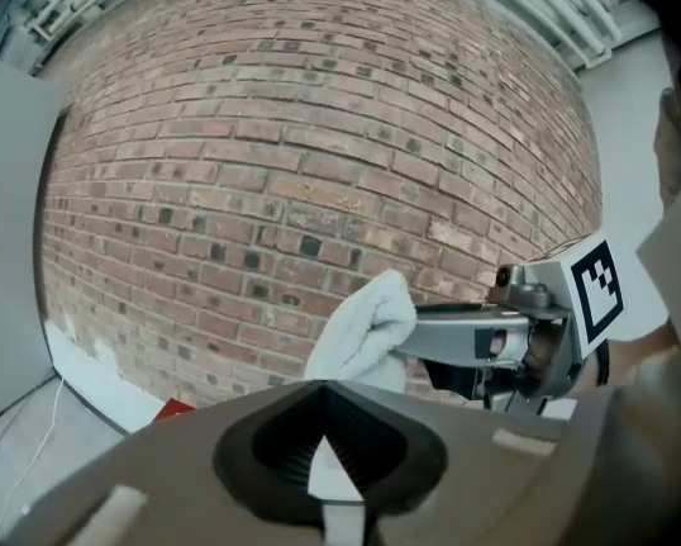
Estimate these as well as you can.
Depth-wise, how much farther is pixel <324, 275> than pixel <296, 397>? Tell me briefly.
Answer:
That's about 0.338 m.
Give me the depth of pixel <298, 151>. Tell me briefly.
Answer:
I'd say 0.379 m.
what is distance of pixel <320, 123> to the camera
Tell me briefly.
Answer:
Looks like 0.375 m.
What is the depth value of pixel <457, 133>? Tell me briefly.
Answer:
Roughly 0.409 m.
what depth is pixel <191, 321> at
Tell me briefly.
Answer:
The depth is 0.395 m.
